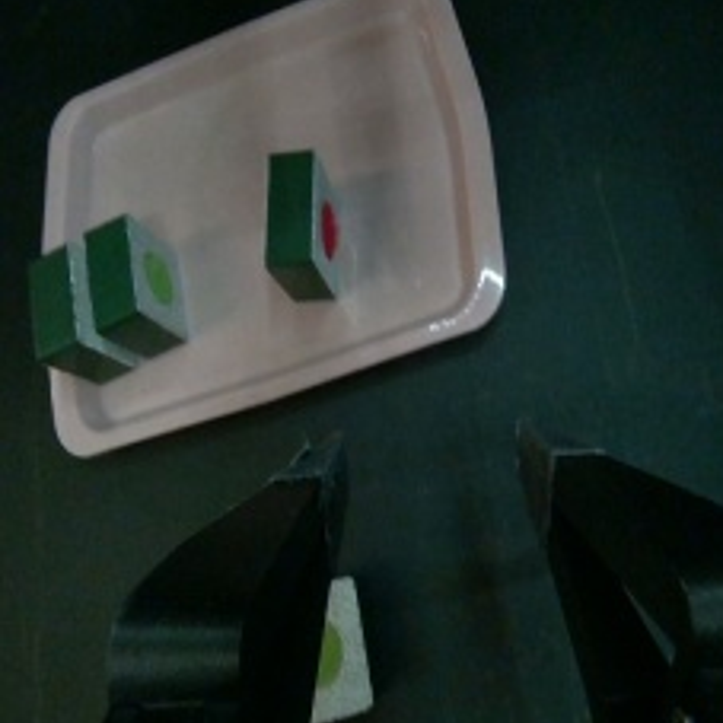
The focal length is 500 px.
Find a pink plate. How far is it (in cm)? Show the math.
Position in the image: (434, 128)
Opposite edges: (34, 284), (487, 133)
Size in the image = √((487 − 34)² + (284 − 133)²) = 478 px
Physical size ≈ 22.5 cm
Distance = focal length × physical size ÷ size in the image = 500 × 22.5 ÷ 478 = 23.5 cm
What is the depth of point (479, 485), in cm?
22.1
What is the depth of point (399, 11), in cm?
26.7
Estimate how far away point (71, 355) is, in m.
0.237
